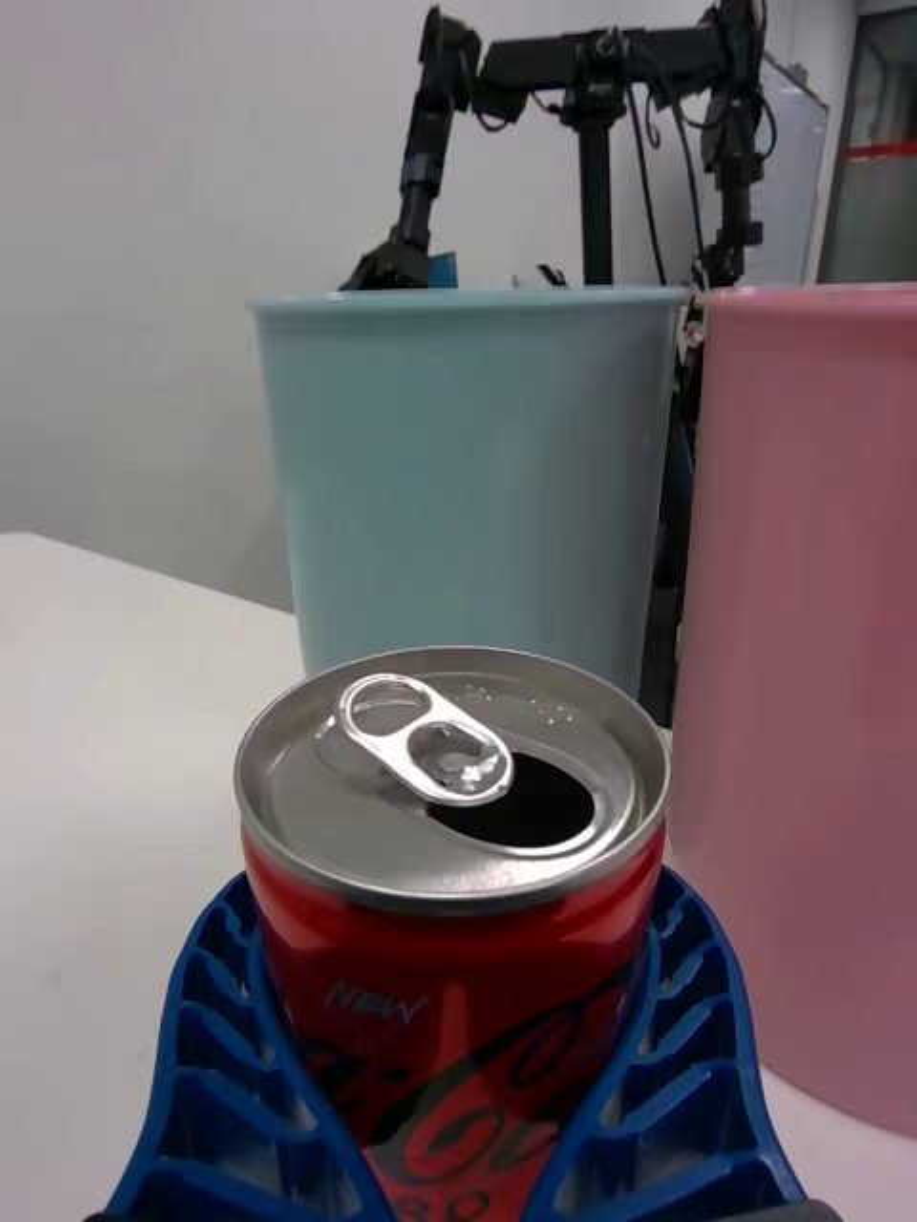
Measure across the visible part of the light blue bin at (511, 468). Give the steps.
Physical span ~ 13.8 cm
Edge pixels: (277, 466), (658, 491)
Span in pixels = sqrt((658 - 277)**2 + (491 - 466)**2) = 382 px
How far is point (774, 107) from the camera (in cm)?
320.6
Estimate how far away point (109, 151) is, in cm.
128.0
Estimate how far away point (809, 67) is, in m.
4.52
